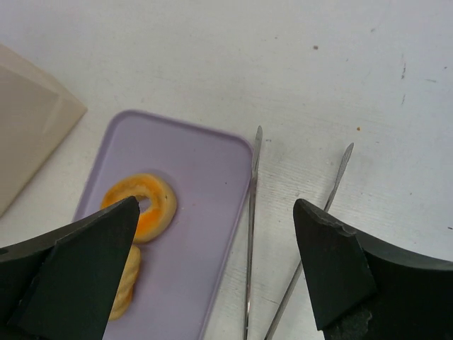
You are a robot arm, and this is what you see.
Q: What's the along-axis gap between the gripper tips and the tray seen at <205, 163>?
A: Still 16.0 cm.
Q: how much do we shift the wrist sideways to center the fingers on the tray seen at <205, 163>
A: That's 2.3 cm to the left.
